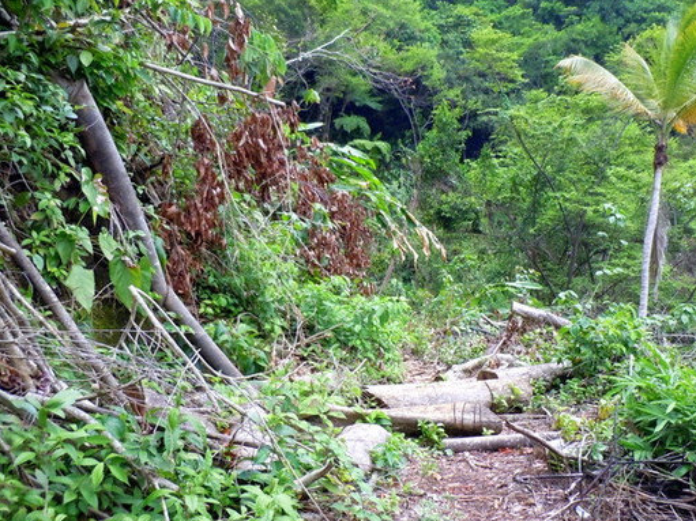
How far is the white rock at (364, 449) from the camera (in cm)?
347.9
